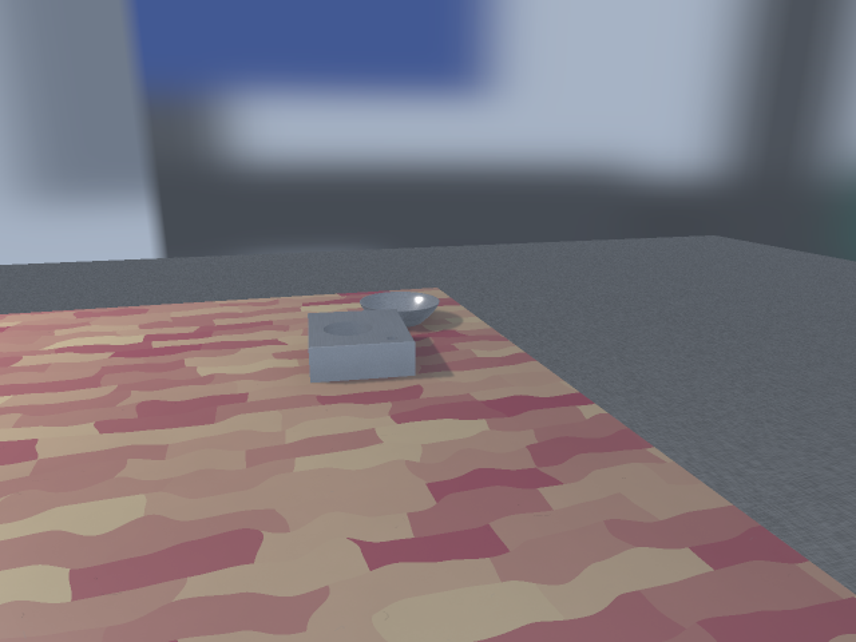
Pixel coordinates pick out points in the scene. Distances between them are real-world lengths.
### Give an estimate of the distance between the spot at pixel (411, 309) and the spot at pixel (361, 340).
Approximately 18.6 centimetres

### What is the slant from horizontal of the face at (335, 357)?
Approximately 90°

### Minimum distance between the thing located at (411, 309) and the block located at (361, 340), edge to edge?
Approximately 1.5 centimetres

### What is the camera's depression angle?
Approximately 16°

